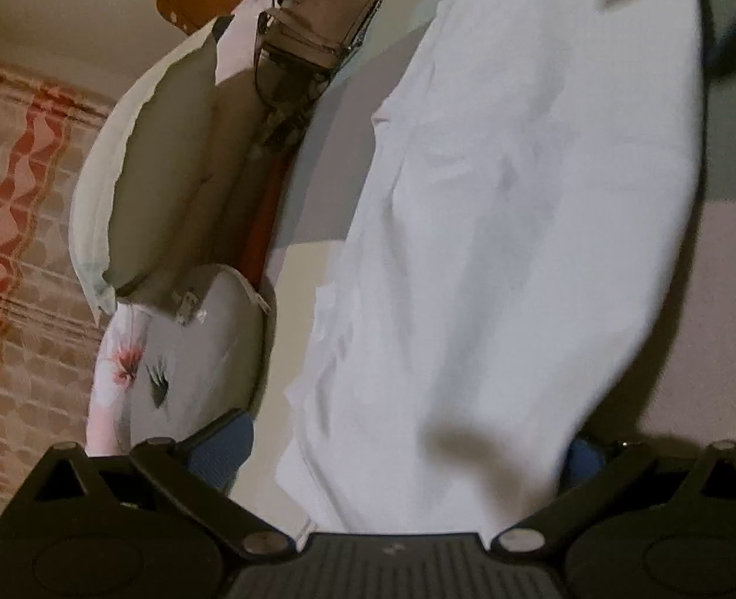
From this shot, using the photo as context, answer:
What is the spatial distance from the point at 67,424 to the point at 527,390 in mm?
2490

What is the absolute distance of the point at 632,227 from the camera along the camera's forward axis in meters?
0.131

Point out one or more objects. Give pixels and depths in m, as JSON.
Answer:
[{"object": "round grey cushion", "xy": [199, 349], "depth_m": 0.448}, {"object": "orange cloth", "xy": [266, 226], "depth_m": 0.608}, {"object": "small brown bag", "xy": [322, 14], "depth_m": 0.577}, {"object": "white garment", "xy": [515, 208], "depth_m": 0.183}]

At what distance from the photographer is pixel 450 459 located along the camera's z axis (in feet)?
0.569

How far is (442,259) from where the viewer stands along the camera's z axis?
0.217m

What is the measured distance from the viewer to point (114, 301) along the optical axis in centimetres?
44.5

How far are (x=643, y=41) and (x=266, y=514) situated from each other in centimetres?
41.9

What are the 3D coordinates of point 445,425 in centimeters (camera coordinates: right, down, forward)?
(3.3, 5.4, 18.2)

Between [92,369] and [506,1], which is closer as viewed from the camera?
[506,1]

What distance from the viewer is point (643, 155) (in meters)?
0.133

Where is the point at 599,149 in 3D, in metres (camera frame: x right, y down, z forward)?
(0.093, -0.062, 0.153)

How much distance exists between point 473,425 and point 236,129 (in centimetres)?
65.4

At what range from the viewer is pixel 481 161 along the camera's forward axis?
21.5 cm

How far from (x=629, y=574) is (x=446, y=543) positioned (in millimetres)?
29

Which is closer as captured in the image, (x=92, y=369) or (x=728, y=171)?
(x=728, y=171)

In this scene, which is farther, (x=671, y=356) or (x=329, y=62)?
(x=329, y=62)

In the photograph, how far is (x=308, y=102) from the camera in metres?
0.653

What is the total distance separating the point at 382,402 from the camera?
22.6 cm
